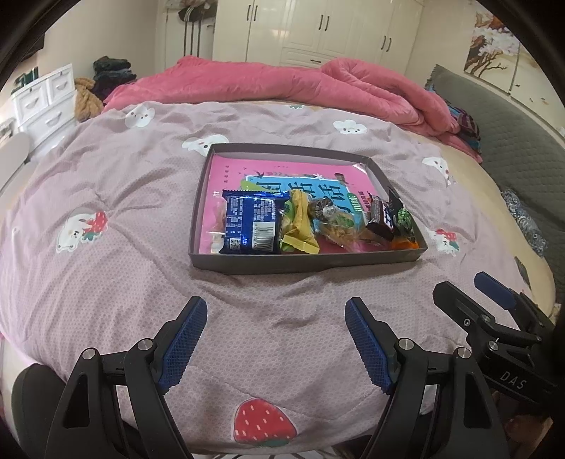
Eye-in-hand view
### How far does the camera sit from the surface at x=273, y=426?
Approx. 5.6 inches.

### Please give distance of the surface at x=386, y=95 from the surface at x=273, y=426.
Approx. 44.6 inches.

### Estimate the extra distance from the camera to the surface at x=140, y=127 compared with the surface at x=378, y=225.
Approx. 5.9 inches.

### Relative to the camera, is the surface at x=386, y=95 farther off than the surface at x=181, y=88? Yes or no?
Yes.

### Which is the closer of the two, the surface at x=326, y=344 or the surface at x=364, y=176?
The surface at x=326, y=344.

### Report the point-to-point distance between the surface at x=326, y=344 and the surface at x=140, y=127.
Approx. 22.6 inches.

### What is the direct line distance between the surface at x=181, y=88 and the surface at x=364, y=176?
Approx. 24.5 inches.

